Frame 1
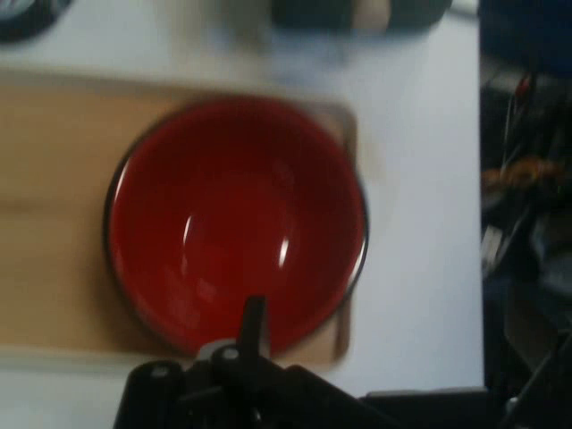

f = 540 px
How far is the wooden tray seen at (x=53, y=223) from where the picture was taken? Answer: Approximately 368mm.
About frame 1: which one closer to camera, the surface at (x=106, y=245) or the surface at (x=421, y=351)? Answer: The surface at (x=106, y=245).
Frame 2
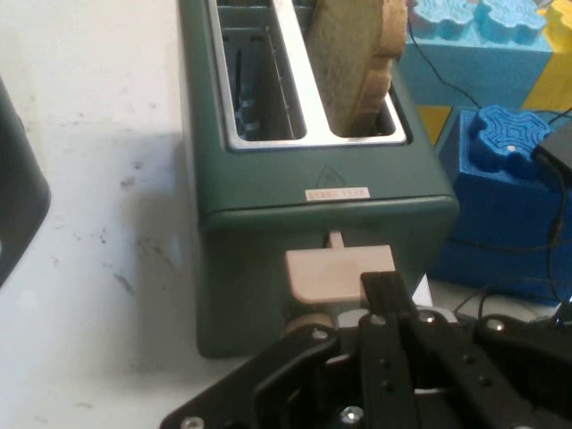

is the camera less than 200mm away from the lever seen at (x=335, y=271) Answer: No.
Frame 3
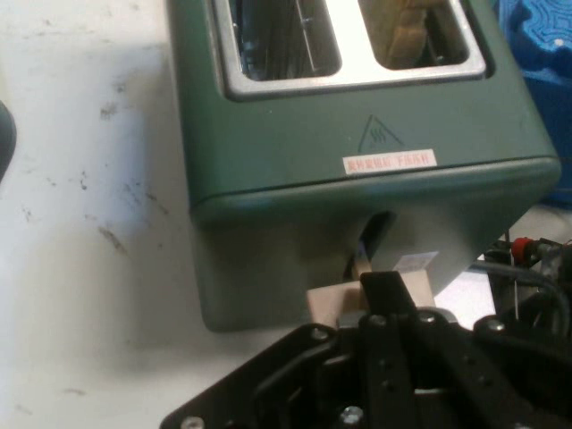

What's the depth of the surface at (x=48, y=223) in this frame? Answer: Approximately 321mm.
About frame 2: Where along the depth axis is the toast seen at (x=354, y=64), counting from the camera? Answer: Approximately 295mm.
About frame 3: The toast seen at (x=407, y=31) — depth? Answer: Approximately 219mm.
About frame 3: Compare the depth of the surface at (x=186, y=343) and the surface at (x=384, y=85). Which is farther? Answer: The surface at (x=186, y=343).
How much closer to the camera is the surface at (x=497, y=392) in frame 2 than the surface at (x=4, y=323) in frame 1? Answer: 243mm.
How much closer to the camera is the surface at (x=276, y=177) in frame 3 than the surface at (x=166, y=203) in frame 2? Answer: 266mm.
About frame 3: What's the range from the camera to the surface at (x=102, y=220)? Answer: Approximately 325mm.
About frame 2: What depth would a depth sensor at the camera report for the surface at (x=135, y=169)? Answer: Approximately 451mm.
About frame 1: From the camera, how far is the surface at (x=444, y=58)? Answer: Approximately 439mm.
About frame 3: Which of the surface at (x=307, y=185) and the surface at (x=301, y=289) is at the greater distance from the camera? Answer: The surface at (x=301, y=289).
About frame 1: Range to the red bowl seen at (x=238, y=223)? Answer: Approximately 374mm.
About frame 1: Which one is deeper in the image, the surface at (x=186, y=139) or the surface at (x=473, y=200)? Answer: The surface at (x=473, y=200).
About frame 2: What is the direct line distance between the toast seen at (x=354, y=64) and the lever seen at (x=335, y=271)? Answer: Approximately 120mm.
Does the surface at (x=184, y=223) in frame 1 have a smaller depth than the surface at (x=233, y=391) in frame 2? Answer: No.
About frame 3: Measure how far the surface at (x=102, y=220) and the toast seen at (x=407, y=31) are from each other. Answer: Approximately 206mm.
